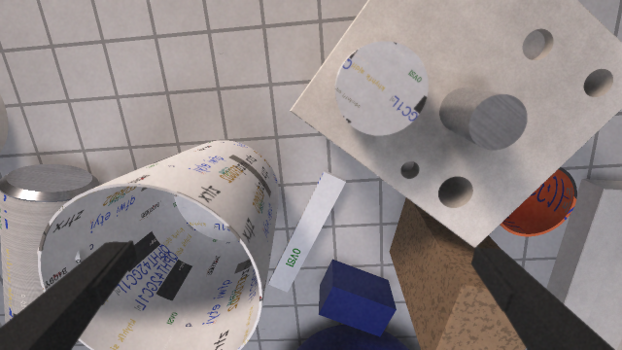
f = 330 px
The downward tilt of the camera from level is 71 degrees.
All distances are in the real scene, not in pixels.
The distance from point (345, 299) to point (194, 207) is 126 millimeters.
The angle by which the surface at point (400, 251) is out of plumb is 0 degrees.
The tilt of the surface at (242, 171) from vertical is 5 degrees.
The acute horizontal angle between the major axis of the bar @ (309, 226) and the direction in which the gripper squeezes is 67 degrees.
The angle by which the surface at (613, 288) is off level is 0 degrees.
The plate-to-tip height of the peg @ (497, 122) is 32 millimeters.
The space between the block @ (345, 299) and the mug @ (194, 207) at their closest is 55 millimeters.
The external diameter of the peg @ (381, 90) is 35 millimeters.
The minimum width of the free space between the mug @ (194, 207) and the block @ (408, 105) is 44 millimeters.
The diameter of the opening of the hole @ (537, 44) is 12 millimeters.
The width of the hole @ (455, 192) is 16 millimeters.
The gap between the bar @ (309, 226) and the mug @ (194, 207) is 18 millimeters.
